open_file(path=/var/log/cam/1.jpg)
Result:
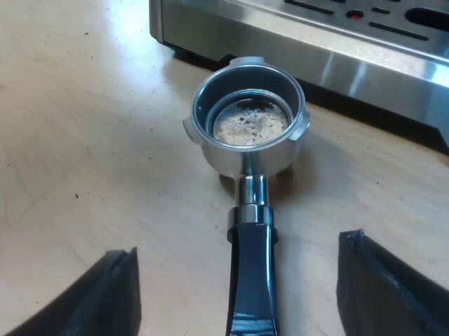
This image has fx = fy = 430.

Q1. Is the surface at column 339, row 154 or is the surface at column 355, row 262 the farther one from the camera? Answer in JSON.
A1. {"estimate": "surface at column 339, row 154"}

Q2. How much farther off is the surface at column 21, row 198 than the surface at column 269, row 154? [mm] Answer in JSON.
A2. {"estimate_mm": 73}

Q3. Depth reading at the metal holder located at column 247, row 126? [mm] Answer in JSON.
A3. {"estimate_mm": 239}

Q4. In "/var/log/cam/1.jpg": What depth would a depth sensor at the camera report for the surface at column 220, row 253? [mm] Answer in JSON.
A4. {"estimate_mm": 242}

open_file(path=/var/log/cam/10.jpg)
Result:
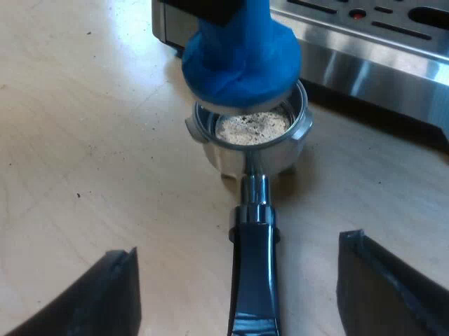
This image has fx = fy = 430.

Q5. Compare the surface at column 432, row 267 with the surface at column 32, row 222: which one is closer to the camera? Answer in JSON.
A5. {"estimate": "surface at column 432, row 267"}

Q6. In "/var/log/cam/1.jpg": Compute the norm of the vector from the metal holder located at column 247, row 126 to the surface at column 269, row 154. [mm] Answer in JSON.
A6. {"estimate_mm": 34}

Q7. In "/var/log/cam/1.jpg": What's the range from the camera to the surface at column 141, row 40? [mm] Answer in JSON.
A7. {"estimate_mm": 384}

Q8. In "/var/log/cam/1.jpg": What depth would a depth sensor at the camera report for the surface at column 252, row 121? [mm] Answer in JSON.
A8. {"estimate_mm": 240}

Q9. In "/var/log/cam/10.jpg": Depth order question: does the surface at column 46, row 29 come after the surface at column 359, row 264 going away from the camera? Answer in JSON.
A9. {"estimate": true}

